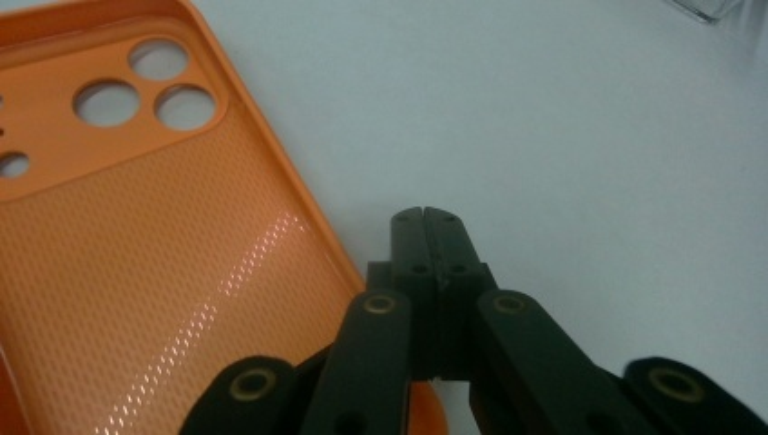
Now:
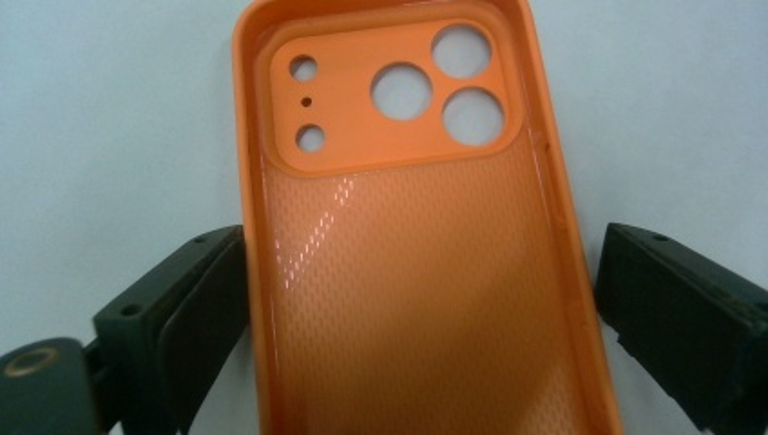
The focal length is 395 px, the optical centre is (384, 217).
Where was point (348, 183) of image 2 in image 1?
[58, 195]
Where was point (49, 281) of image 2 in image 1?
out of view
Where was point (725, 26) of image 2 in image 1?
[449, 106]
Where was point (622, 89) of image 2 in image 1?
[360, 142]
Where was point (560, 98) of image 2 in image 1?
[304, 144]
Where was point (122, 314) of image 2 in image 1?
on the gripper
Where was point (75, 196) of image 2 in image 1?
out of view
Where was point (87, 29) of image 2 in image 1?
out of view
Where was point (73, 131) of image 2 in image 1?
out of view
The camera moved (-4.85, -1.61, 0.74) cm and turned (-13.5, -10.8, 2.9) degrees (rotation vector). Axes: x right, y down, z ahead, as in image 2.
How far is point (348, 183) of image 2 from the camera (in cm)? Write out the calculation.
Match in image 1: (58, 195)
Lens distortion: small
Without the rotation = (58, 195) rotated by (13.5, 10.8, -2.9) degrees = (156, 121)
Disparity in x = 156 - 348 = -192 px
Pixels from centre = 156 - 384 = -228 px
Depth = (focal length · move right - pixels from centre · move ahead) / disparity = (395 · (-4.85) - (-228) · 0.74) / (-192) = (-1915.75 - (-168.72)) / (-192) = -1747.03 / (-192) = 9.1 cm
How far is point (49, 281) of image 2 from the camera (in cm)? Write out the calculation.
Match in image 1: out of view, so can't triangulate
Estimated depth ≈ 10.1 cm
